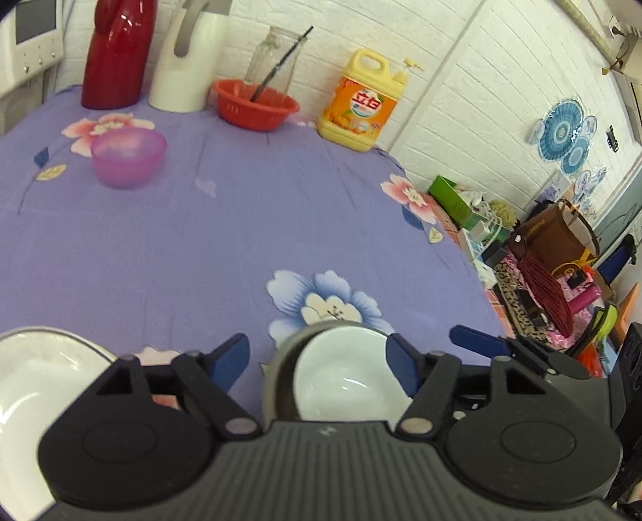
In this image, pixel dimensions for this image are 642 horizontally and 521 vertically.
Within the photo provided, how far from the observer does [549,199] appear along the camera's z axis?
1.175m

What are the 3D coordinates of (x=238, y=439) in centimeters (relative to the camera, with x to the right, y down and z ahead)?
(-2.0, 3.8, 5.5)

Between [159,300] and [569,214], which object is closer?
[159,300]

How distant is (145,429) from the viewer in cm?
5.0

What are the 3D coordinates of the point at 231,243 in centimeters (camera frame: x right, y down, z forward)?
(-10.6, -2.5, 30.8)

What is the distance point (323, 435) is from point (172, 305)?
21.8cm

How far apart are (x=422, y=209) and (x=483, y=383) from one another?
560 millimetres

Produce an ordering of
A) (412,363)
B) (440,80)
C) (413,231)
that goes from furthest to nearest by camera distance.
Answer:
1. (440,80)
2. (413,231)
3. (412,363)

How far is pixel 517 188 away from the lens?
1.079 meters

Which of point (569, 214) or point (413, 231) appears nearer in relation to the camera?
point (413, 231)

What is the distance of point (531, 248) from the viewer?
95.1 centimetres

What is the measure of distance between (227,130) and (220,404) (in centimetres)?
52.9

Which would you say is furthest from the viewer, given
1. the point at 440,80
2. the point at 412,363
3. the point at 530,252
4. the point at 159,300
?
the point at 530,252

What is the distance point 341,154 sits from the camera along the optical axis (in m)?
0.622

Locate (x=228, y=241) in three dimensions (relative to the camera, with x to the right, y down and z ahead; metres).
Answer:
(-0.110, -0.027, 0.309)

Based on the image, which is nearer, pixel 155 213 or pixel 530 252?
pixel 155 213

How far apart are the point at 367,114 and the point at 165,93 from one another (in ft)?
1.418

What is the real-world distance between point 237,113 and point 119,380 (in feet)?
1.749

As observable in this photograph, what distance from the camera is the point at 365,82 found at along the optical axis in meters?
0.557

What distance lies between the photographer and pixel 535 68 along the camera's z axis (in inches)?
25.64

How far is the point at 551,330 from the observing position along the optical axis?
0.737m

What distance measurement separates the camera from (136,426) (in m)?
0.050

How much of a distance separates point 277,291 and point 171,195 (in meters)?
0.176
